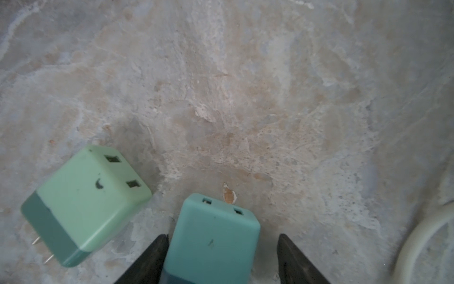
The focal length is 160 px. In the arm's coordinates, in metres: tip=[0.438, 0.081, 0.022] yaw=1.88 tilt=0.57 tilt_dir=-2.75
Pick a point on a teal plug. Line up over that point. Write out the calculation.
Teal plug: at (213, 228)
Spot straight below the gripper: (216, 244)
Gap right in the picture ~ -0.001 m
Gap up in the picture ~ 0.015 m
Picture right, in the arm's axes = (cos(yaw), sin(yaw)) = (cos(1.88), sin(1.88)) = (-0.304, 0.953)
Picture up, in the arm's axes = (-sin(yaw), cos(yaw)) = (-0.953, -0.304)
Move = gap right * picture right + gap up * picture up = -0.001 * (-0.304, 0.953) + 0.015 * (-0.953, -0.304) = (-0.014, -0.006) m
Goal = tip + move = (0.438, 0.081) + (-0.014, -0.006) = (0.424, 0.075) m
Distance to move = sqrt((-0.014)**2 + (-0.006)**2) = 0.015 m
Lined up already (within 0.02 m)? 0.015 < 0.02, so yes
